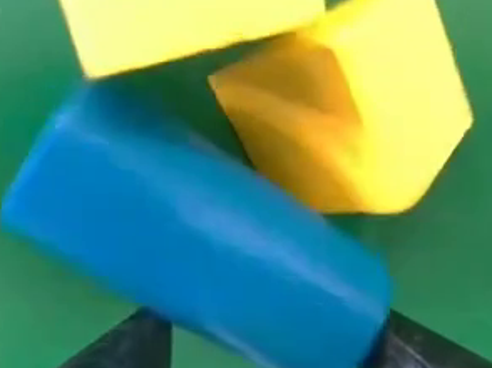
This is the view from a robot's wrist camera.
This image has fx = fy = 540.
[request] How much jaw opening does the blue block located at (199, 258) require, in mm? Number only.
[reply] 27
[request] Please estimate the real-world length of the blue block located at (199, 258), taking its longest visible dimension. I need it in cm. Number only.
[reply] 6.0
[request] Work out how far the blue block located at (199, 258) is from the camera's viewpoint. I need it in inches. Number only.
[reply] 3.2
